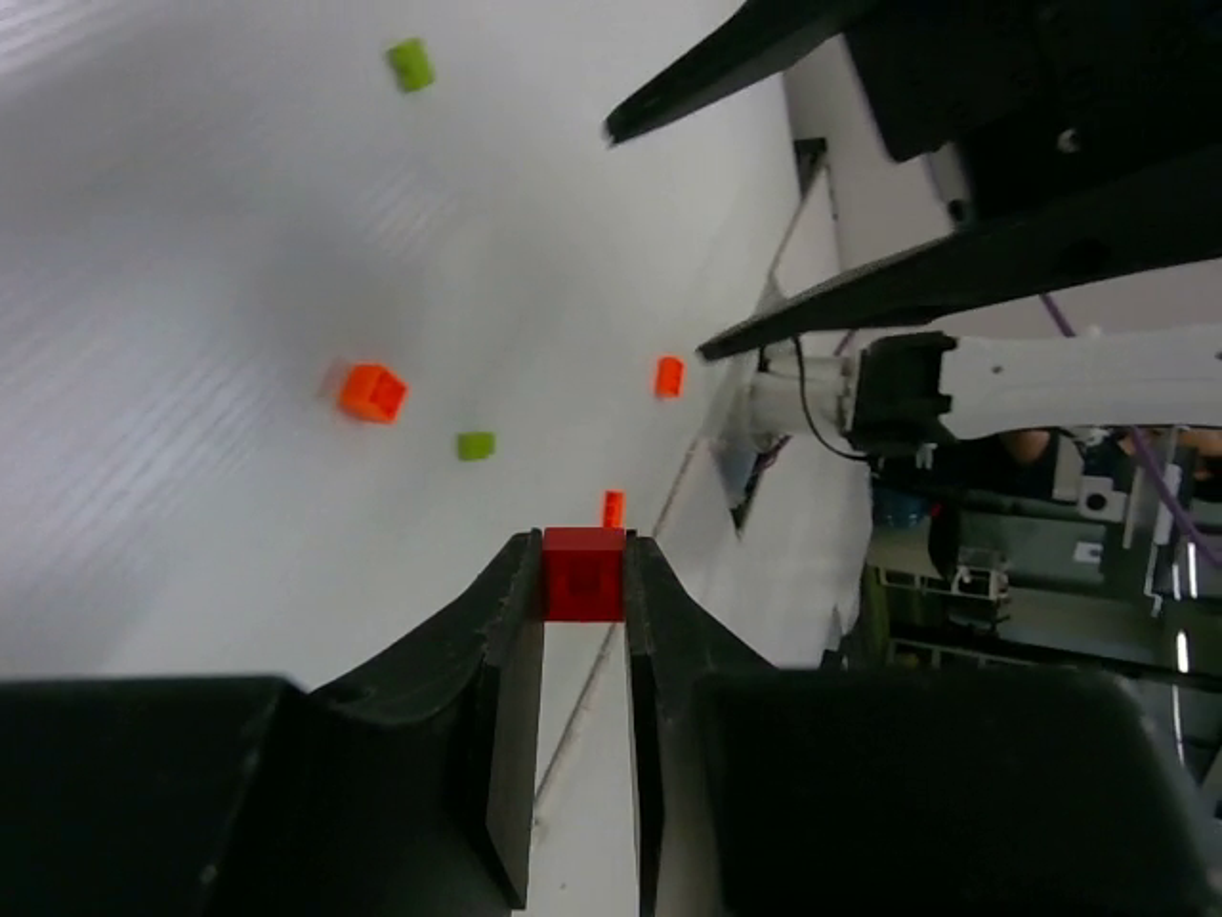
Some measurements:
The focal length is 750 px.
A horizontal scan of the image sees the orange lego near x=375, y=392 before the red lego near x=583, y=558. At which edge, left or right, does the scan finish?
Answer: right
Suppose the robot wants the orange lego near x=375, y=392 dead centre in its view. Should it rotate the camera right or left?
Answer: left
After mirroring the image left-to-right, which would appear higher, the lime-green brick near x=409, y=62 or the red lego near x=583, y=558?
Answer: the lime-green brick
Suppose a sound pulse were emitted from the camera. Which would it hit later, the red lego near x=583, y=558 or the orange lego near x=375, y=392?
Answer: the orange lego
